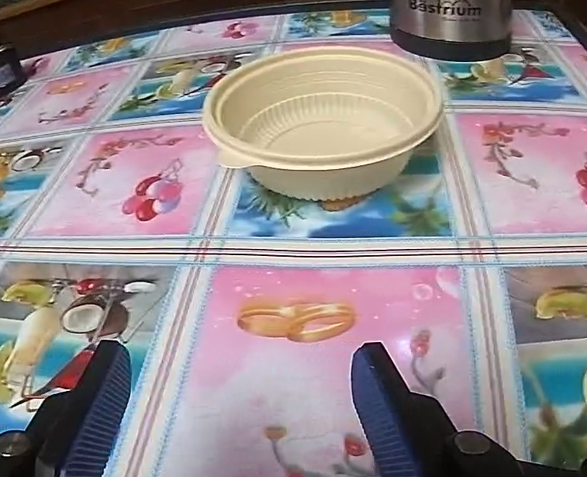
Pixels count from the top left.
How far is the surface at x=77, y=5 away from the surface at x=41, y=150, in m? around 1.05 meters
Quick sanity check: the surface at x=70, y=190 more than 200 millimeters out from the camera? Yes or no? yes
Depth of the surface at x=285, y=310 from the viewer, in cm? around 22 centimeters
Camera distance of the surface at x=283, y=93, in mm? around 334 millimeters
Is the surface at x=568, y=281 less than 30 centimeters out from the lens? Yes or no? yes
